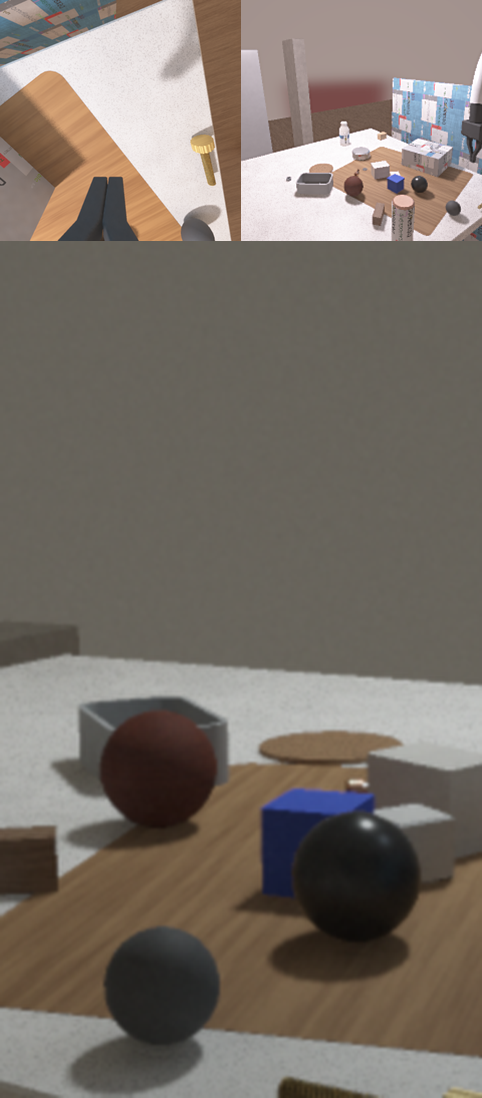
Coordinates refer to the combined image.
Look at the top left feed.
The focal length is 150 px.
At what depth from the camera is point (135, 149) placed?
0.19 metres

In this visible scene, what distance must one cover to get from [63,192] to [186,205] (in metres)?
0.18

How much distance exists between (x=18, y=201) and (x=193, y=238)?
21.4 centimetres

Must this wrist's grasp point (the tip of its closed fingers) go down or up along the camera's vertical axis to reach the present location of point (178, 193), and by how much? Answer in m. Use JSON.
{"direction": "down", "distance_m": 0.065}

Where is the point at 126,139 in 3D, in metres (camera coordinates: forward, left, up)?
(0.182, -0.007, -0.023)

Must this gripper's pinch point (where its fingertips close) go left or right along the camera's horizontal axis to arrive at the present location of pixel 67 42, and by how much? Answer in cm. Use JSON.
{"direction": "left", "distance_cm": 4.3}

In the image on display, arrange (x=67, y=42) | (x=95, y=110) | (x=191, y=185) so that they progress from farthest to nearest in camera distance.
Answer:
(x=191, y=185) > (x=95, y=110) > (x=67, y=42)

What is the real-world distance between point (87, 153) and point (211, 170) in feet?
0.50

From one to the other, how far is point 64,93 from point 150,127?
0.10m

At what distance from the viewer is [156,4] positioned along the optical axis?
0.14 meters

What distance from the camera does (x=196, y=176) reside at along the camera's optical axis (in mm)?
205

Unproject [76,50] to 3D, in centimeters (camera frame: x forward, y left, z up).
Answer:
(14.8, 4.3, 6.8)

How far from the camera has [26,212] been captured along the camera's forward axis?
15.0 cm

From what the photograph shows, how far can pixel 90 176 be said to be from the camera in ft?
0.65

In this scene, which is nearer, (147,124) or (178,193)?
(147,124)

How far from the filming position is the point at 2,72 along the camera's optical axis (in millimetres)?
151

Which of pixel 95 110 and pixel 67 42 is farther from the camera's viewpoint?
pixel 95 110

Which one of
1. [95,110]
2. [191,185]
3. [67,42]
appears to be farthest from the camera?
[191,185]

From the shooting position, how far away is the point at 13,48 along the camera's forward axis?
2.279 feet

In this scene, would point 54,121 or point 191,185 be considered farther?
point 191,185

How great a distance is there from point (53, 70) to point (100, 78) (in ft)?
0.16

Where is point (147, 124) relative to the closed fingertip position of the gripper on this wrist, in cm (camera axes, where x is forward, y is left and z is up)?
(8.6, -3.9, 3.4)

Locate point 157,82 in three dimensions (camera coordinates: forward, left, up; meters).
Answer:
(0.161, -0.039, 0.040)

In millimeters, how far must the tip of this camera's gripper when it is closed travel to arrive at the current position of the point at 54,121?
110

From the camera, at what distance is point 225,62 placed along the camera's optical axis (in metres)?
1.04

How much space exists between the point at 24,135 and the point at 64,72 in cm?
8.7

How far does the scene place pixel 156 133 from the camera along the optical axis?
0.18 m
